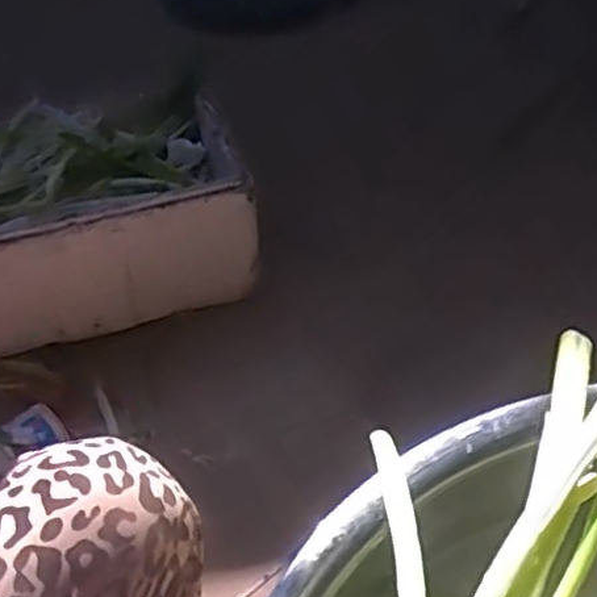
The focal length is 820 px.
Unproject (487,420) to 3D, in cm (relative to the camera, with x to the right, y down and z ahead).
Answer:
(15.4, 10.0, 68.2)

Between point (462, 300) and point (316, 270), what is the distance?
8.70 inches

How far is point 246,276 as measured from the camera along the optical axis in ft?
3.90

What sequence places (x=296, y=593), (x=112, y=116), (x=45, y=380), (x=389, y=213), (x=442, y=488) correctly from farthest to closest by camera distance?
(x=112, y=116) > (x=389, y=213) > (x=45, y=380) > (x=442, y=488) > (x=296, y=593)

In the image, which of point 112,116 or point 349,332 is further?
point 112,116

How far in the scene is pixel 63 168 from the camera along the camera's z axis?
1.15m

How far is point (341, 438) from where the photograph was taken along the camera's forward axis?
4.172 feet

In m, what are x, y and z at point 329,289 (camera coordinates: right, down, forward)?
(0.045, -0.012, 1.231)

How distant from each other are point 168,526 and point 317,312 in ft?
2.83

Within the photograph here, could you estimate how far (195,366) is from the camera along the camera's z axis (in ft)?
3.91

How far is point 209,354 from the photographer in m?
1.20

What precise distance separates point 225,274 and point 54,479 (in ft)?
2.66

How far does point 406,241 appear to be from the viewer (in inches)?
48.39

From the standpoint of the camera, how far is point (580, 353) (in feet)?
1.86

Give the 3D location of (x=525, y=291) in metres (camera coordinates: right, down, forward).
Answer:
(0.326, -0.008, 1.233)

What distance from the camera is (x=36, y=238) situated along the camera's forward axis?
0.99 meters

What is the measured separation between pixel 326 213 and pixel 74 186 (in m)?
0.36

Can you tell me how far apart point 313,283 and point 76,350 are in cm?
35.9

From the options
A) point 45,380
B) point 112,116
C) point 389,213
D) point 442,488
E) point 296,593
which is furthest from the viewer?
point 112,116

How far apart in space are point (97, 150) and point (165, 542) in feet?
3.00

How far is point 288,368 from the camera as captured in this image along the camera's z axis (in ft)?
4.09

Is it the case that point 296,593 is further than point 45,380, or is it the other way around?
point 45,380
